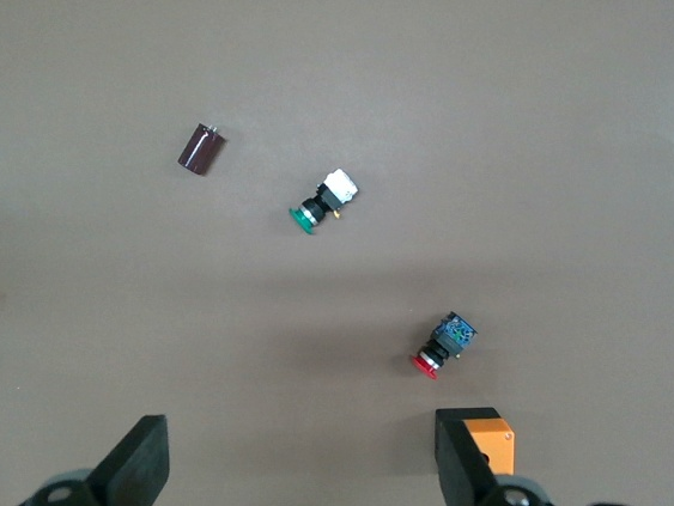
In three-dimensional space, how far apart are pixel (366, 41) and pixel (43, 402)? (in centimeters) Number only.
59.3
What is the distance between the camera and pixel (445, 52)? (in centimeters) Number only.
52.7
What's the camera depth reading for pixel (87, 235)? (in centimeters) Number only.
55.4
